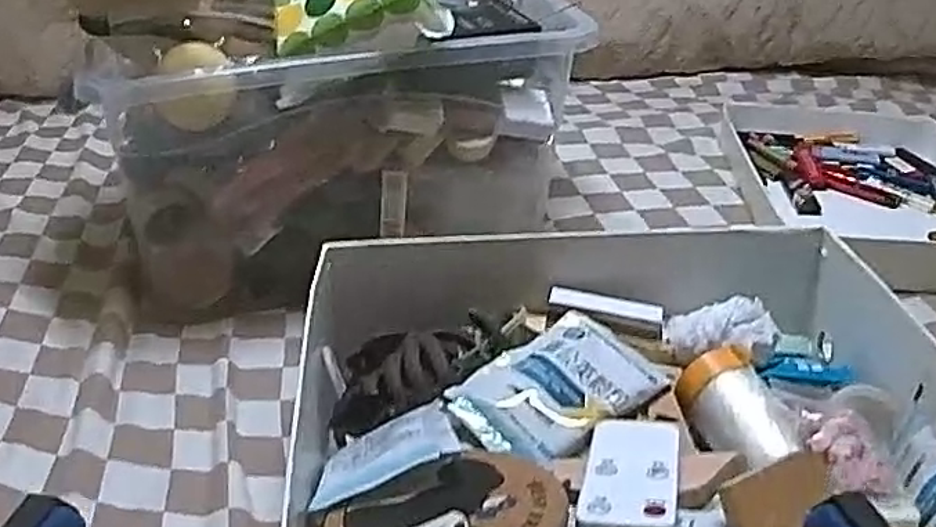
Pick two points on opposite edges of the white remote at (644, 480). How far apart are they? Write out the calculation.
Actual size ≈ 4.0 cm
Endpoints: (582, 477), (679, 482)
Apparent size = √((679 − 582)² + (482 − 477)²) = 97 px
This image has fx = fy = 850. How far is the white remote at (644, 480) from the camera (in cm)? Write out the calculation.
Distance = focal length × actual size / apparent size = 850 × 4.0 / 97 = 35.1 cm
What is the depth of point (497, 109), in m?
0.62
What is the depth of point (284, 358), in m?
0.58
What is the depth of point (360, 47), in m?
0.54
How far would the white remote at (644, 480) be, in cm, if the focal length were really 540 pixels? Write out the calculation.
Distance = focal length × actual size / apparent size = 540 × 4.0 / 97 = 22.3 cm
